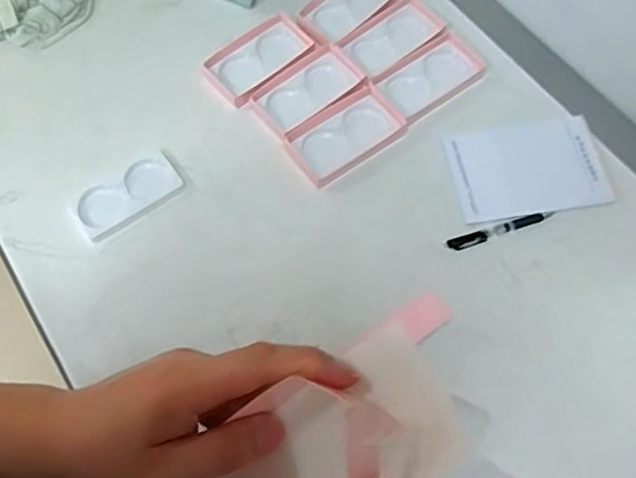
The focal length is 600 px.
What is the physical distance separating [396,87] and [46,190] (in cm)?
48.5

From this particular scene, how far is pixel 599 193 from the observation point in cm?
77.8

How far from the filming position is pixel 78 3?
34.75 inches

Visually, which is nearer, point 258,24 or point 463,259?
point 463,259

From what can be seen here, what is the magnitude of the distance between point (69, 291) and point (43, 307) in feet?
0.12

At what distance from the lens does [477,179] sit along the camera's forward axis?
0.78 m

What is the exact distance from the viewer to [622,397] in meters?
0.67

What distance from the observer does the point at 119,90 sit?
32.02 inches

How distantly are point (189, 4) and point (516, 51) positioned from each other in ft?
1.73

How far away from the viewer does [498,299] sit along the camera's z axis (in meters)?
0.72

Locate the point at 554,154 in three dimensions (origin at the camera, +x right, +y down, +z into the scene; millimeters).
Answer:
(305, -109, 801)

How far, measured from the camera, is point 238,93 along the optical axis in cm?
82.2

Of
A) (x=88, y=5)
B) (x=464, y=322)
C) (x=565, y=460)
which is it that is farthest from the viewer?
(x=88, y=5)

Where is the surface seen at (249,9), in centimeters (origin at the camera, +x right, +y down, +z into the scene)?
(-10.1, -33.3, 87.2)

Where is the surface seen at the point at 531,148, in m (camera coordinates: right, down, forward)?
(0.276, -0.118, 0.803)

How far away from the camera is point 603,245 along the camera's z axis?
74.8 cm

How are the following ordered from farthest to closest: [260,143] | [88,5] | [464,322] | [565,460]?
[88,5]
[260,143]
[464,322]
[565,460]

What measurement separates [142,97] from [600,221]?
0.61 m

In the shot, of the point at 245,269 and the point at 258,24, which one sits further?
the point at 258,24

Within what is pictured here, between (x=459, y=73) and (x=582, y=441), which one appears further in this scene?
(x=459, y=73)

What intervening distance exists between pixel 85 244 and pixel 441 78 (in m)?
0.52

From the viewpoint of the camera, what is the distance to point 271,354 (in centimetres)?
28.9

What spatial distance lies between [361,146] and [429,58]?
0.17 metres
